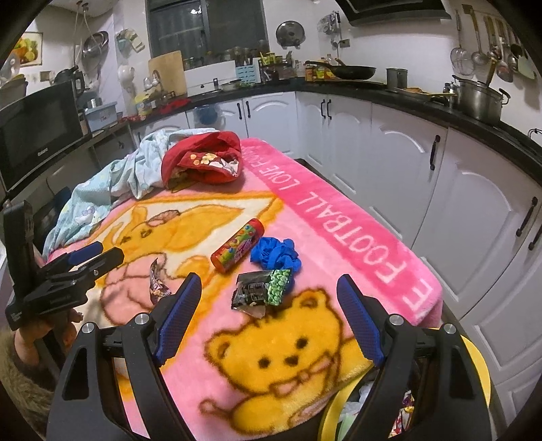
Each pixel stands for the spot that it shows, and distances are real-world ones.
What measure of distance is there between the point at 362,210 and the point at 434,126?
48.0 centimetres

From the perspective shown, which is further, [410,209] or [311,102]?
[311,102]

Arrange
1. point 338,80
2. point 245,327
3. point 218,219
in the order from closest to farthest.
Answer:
1. point 245,327
2. point 218,219
3. point 338,80

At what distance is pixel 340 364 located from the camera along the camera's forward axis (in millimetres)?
166

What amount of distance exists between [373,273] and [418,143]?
610mm

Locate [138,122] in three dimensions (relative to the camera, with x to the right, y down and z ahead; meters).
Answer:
(-0.908, -0.704, 1.115)

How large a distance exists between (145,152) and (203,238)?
37.0 cm

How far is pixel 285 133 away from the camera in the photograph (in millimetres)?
1508

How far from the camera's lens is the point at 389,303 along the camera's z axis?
0.684ft

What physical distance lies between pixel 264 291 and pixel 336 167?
1.165 m

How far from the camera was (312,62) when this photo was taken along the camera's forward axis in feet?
3.054

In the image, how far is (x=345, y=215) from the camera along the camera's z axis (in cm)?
34.6

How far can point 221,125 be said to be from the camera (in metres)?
1.342

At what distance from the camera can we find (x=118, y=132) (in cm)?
105.9

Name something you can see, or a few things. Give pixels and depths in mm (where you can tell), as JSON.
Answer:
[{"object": "black-and-green packet", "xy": [263, 288], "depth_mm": 217}, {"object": "yellow-rimmed bin", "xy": [476, 369]}, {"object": "microwave", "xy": [37, 129]}]

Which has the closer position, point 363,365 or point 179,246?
point 363,365

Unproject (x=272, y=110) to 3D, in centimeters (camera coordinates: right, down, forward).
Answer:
(2.8, -83.5, 137.6)

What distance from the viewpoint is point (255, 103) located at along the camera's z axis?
1322mm
